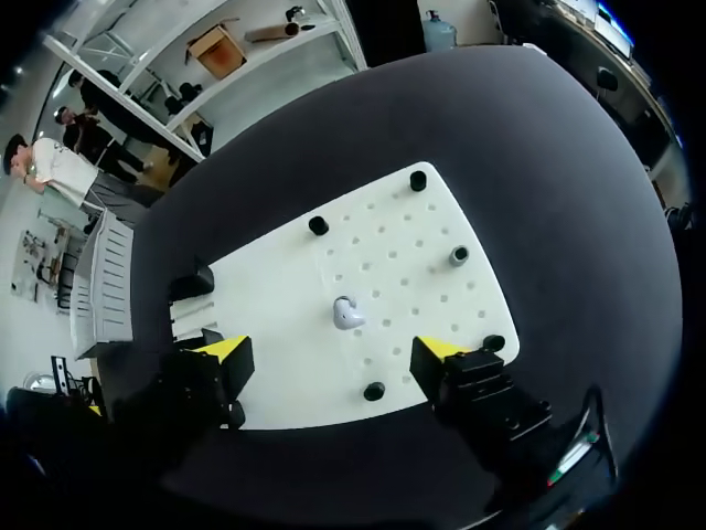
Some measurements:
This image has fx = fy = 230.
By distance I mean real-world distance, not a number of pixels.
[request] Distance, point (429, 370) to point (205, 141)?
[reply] 72.1 in.
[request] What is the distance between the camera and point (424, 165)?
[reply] 6.6 in.
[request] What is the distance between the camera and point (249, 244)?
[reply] 7.7 in.
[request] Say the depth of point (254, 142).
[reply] 9.7 in.
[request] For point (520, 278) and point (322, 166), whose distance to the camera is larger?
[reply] Point (322, 166).
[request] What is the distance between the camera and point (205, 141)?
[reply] 52.5 in.
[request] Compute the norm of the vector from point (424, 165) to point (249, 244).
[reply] 6.4 in.
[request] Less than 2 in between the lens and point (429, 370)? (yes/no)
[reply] No.
